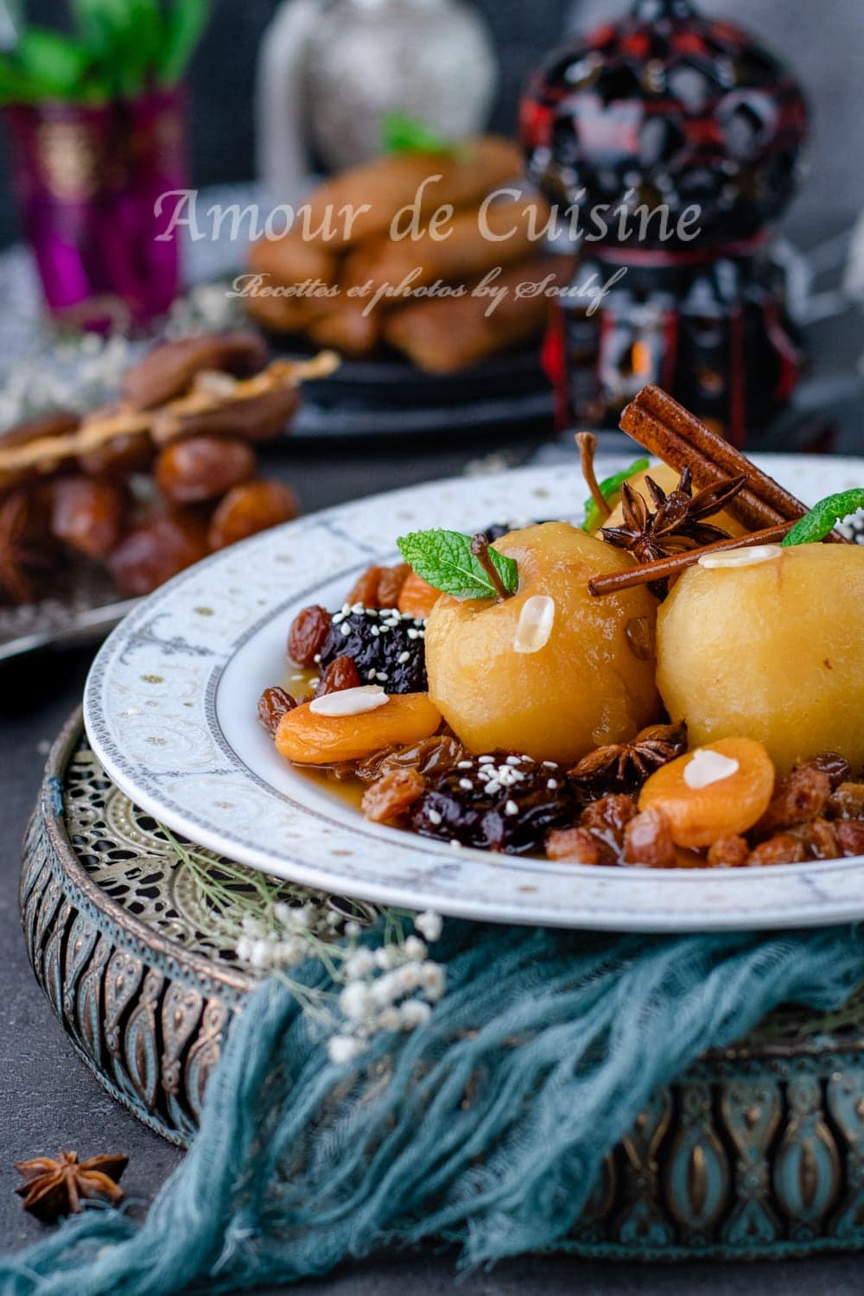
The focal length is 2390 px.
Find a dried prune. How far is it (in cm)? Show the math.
Location: (496, 803)
Edge pixels: (412, 811), (578, 796)
Apparent span = √((578 − 412)² + (811 − 796)²) = 167 px
Physical span ≈ 4.0 cm
Depth = focal length × physical span ÷ apparent span = 2390 × 4.0 ÷ 167 = 57.2 cm
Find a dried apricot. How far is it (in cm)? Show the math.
Location: (355, 730)
Edge pixels: (276, 744), (439, 715)
Apparent span = √((439 − 276)² + (744 − 715)²) = 166 px
Physical span ≈ 4.2 cm
Depth = focal length × physical span ÷ apparent span = 2390 × 4.2 ÷ 166 = 60.5 cm
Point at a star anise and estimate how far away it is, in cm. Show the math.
Location: (670, 517)
Edge pixels: (605, 539), (745, 482)
Apparent span = √((745 − 605)² + (539 − 482)²) = 151 px
Physical span ≈ 3.8 cm
Depth = focal length × physical span ÷ apparent span = 2390 × 3.8 ÷ 151 = 60.1 cm
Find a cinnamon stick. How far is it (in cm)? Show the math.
Location: (708, 459)
Edge pixels: (631, 402), (843, 542)
Apparent span = √((843 − 631)² + (542 − 402)²) = 254 px
Physical span ≈ 6.7 cm
Depth = focal length × physical span ÷ apparent span = 2390 × 6.7 ÷ 254 = 63.0 cm
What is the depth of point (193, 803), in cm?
56.0
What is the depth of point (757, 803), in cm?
55.2
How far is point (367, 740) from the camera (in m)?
0.603
